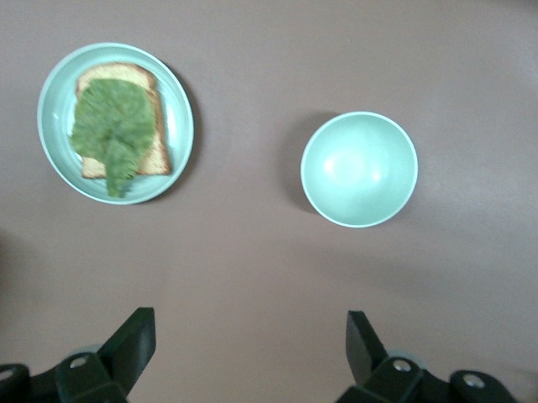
If we only count the gripper's forward direction, how far is the green bowl seen at (359,164) from the fingertips in cm? Return JSON.

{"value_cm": 26.4}

how far left right up down to get on the green bowl seen at (359,164)
(in cm) Return JSON. Positive means left and up.

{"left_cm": -12.3, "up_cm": 9.2}

